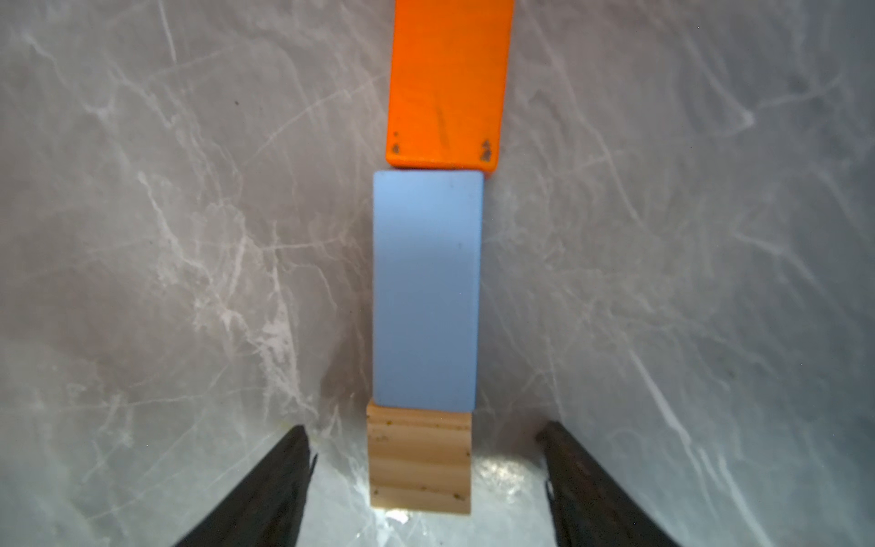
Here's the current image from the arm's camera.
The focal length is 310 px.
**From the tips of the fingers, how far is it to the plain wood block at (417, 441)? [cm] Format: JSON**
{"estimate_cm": 1}

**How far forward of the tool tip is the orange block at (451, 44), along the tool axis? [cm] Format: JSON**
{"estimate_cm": 3}

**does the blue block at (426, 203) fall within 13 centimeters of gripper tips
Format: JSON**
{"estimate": true}

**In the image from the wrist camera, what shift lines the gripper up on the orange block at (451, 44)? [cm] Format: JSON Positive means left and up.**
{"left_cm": 0, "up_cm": 10}

